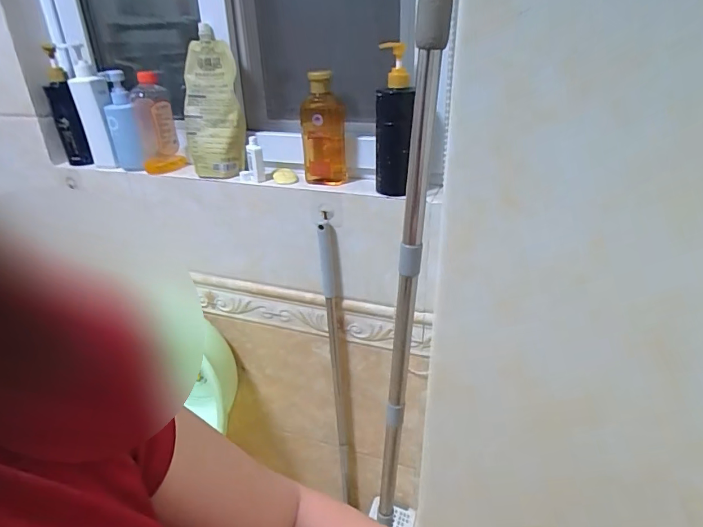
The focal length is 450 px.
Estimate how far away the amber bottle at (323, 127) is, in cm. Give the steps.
Opposite edges: (321, 70), (324, 184)
Real size ≈ 18.6 cm
Size in pixels = √((324 − 321)² + (184 − 70)²) = 114 px
Distance = focal length × real size ÷ size in pixels = 450 × 18.6 ÷ 114 = 73.4 cm
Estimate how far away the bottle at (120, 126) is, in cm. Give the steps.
Opposite edges: (109, 70), (133, 171)
Real size ≈ 18.1 cm
Size in pixels = √((133 − 109)² + (171 − 70)²) = 104 px
Distance = focal length × real size ÷ size in pixels = 450 × 18.1 ÷ 104 = 78.3 cm
